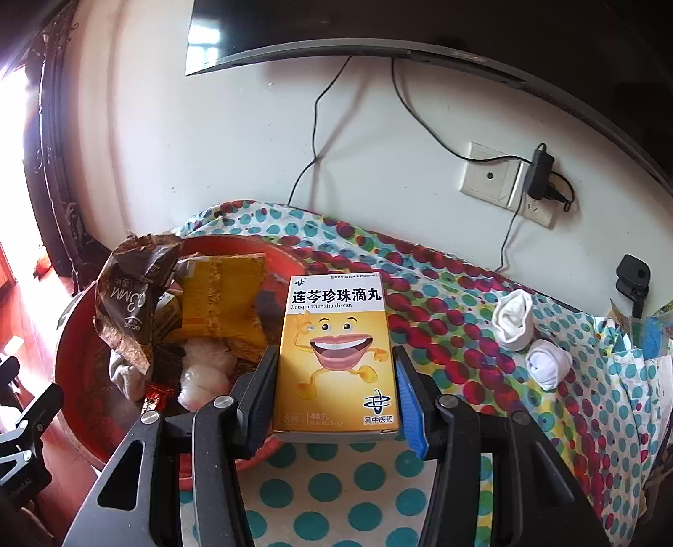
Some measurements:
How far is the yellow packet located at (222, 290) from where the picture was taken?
It's about 22.2cm away.
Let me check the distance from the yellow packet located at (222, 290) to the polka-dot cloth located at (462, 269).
Just about 35.2cm.
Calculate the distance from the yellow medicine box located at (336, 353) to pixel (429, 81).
Looks like 40.6cm.
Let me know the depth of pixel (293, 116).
Somewhere near 39.9cm.
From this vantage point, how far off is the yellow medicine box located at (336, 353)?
I'd estimate 10.7cm.
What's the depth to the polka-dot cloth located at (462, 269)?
The depth is 38.5cm.
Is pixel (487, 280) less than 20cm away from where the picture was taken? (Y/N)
N
